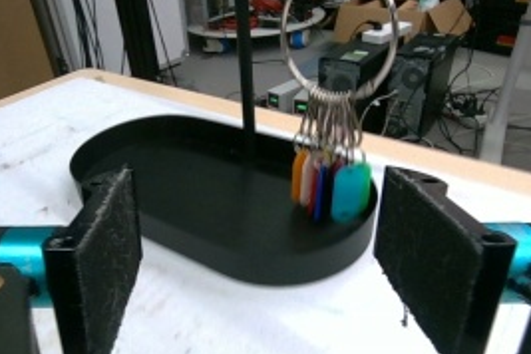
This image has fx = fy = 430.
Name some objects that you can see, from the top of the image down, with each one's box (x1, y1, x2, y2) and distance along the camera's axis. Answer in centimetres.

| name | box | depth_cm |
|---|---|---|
| black computer tower | [386, 34, 459, 139] | 155.2 |
| black computer tower | [318, 42, 388, 133] | 148.5 |
| black oval tray | [70, 115, 378, 284] | 38.7 |
| colorful key bunch | [290, 147, 372, 223] | 32.9 |

